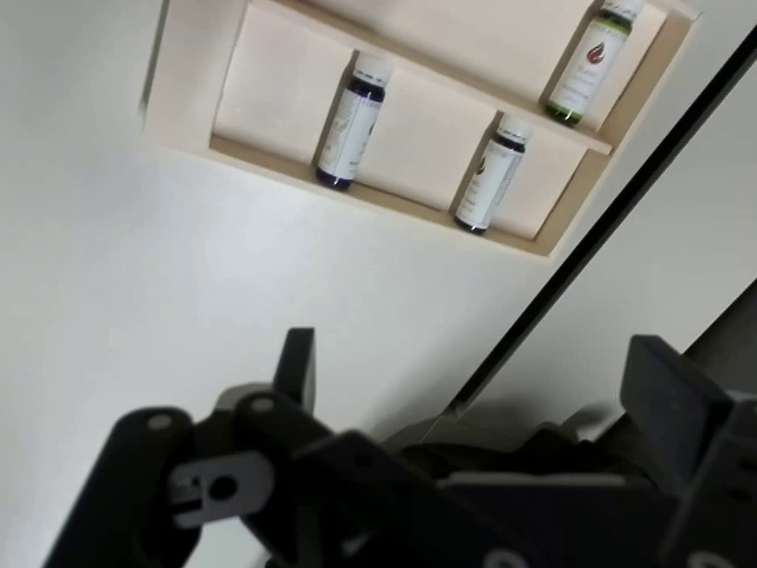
<question>Suppose a toss meant for the dark blue bottle at 352,127 hit the green bottle at 586,66 instead. Did it go wide to the left or right of the target, as seen by the camera?</question>
<answer>Right</answer>
<question>Which side of the green bottle at 586,66, left or right as the camera sees it, would you poke so that it slides farther from the dark blue bottle at 352,127?</question>
<answer>Left</answer>
